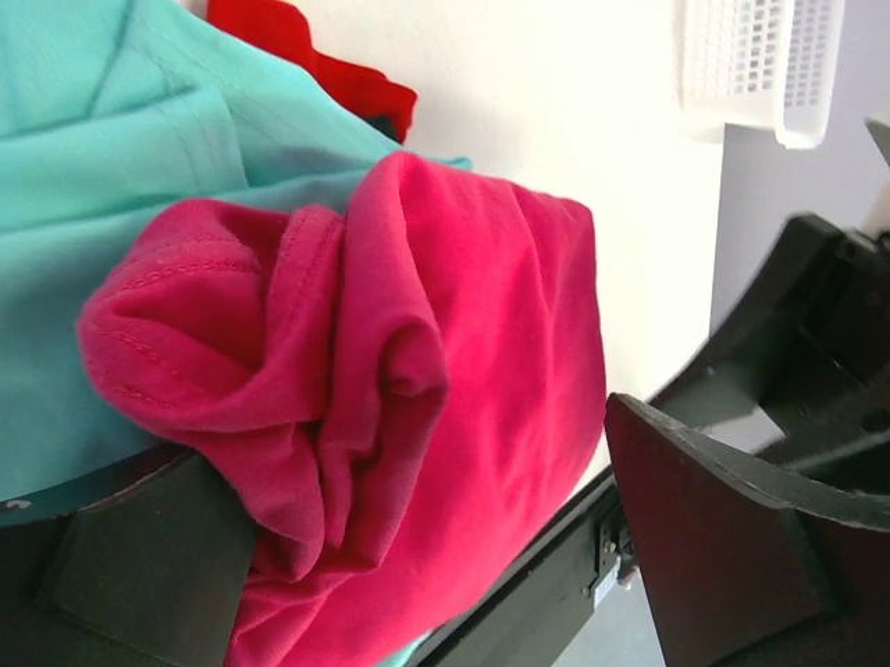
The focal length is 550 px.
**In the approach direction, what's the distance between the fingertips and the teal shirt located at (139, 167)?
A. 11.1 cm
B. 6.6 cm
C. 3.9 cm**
C.

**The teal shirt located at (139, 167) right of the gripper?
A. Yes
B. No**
B.

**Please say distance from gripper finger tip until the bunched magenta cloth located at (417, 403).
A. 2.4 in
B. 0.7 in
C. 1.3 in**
C.

